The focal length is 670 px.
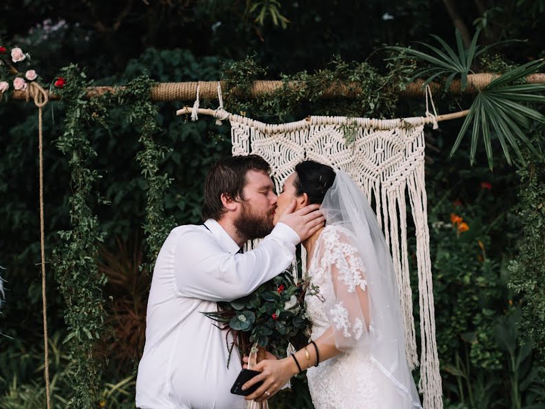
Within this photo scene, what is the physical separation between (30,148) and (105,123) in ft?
7.04

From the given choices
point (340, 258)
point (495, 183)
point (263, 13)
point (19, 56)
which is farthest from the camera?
point (495, 183)

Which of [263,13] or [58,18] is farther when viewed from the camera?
[58,18]

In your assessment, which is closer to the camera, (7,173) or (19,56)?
(19,56)

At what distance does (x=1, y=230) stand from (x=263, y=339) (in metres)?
3.63

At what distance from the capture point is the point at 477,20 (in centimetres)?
482

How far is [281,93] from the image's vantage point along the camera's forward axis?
3305 mm

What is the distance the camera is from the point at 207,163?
4706 millimetres

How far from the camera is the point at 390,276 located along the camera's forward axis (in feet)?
9.32

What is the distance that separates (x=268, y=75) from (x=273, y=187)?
2647 mm

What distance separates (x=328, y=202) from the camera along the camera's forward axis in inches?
112

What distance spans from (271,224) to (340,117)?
0.67m

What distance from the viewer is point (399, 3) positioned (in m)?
5.58

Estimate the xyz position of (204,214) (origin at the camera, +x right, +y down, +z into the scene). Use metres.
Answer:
(-0.31, 0.04, 3.01)

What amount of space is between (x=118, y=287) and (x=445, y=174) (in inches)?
114

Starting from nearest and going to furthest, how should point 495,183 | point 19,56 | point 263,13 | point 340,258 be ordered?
point 340,258, point 19,56, point 263,13, point 495,183

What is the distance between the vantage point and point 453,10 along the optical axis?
5262mm

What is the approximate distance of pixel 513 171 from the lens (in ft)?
18.3

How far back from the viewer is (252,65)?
10.8 ft

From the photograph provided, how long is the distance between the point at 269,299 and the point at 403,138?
1.12 meters

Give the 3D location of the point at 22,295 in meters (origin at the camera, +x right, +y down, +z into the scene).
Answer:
(-2.08, 0.76, 5.52)

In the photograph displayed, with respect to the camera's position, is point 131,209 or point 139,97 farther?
point 131,209

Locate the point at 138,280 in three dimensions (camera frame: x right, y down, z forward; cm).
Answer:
(-100, 57, 497)
